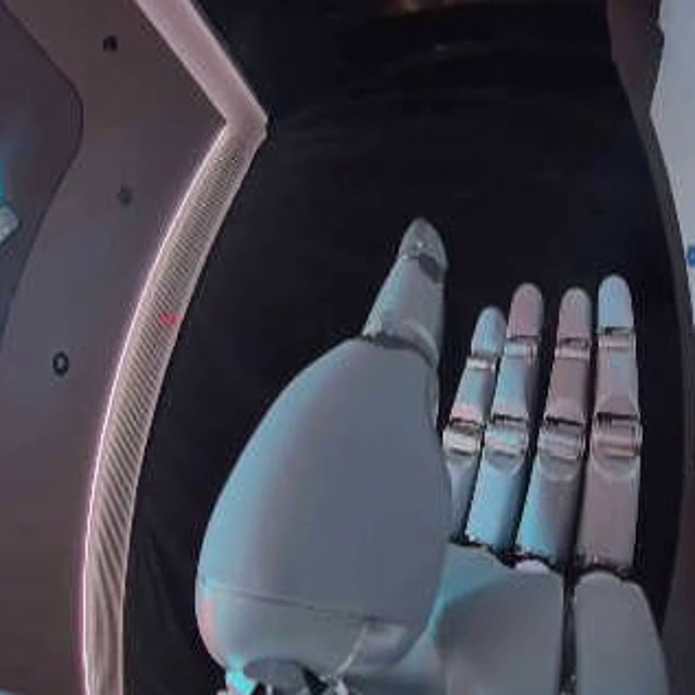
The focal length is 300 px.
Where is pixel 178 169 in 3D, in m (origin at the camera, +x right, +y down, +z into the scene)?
(-0.930, -0.754, 1.384)

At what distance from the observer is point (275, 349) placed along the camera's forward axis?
3.058ft

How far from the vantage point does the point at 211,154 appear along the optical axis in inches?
58.35

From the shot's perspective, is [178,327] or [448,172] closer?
[448,172]

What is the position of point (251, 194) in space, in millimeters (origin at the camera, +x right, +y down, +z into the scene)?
(-516, -633, 1452)

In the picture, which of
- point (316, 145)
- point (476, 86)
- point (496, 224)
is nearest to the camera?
point (496, 224)

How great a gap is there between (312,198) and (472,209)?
0.644 meters

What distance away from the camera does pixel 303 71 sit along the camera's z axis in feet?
4.553

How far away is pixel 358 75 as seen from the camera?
4.219 ft

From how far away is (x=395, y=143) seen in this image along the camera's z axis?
3.255 feet

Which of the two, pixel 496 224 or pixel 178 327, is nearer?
pixel 496 224

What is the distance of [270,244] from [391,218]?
52.6 centimetres

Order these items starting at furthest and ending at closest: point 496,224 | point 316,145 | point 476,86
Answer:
point 316,145 → point 476,86 → point 496,224

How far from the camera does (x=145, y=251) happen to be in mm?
1313

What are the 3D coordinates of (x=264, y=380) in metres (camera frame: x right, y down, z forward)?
(-0.262, 0.080, 0.918)

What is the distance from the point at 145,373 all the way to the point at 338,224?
3.476 ft

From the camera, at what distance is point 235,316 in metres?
1.115

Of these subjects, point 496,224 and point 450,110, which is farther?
point 450,110

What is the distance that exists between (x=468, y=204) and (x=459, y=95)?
496mm

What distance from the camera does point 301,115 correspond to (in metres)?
1.522

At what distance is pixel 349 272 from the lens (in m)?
0.874

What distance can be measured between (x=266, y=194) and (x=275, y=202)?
5.00 inches

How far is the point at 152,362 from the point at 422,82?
5.153 feet
